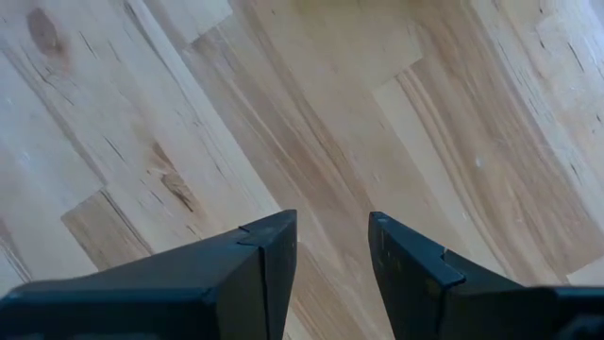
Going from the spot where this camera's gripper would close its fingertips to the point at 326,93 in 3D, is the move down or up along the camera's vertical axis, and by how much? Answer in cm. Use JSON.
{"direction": "up", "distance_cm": 6.7}

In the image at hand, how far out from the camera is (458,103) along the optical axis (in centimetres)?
19.0

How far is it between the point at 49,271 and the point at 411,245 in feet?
0.848

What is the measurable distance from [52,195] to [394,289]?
23.9 cm

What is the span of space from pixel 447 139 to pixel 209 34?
0.166 meters

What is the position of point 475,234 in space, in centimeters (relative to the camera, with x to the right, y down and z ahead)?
(11.0, 4.2, 19.9)

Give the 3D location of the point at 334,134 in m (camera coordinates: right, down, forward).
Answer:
(0.017, -0.023, 0.197)

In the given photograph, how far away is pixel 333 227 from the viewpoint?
20.3cm

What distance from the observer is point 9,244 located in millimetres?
215

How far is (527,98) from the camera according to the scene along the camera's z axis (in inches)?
7.40

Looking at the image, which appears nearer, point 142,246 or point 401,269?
point 401,269

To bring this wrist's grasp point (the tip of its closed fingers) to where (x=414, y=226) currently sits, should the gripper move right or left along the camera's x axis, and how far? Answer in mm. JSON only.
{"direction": "right", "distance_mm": 60}

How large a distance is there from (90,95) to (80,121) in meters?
0.019

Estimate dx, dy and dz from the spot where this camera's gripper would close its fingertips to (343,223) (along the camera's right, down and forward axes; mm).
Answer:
(13, 16, 93)

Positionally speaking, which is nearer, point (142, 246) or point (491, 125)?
point (491, 125)

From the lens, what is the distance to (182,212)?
0.207 meters

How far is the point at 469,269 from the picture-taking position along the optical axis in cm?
6.4

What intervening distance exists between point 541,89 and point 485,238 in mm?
99

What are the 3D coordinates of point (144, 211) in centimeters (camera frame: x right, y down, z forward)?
(-11.2, 2.7, 20.8)

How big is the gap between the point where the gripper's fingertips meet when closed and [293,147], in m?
0.098

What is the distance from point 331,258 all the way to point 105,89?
0.188 metres

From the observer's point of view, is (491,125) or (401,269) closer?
(401,269)

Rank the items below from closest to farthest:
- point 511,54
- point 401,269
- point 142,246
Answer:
point 401,269 < point 511,54 < point 142,246

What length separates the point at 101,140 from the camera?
0.670 feet

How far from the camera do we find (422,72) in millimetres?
189

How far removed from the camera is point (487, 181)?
0.195 meters

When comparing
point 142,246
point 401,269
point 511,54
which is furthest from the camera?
point 142,246
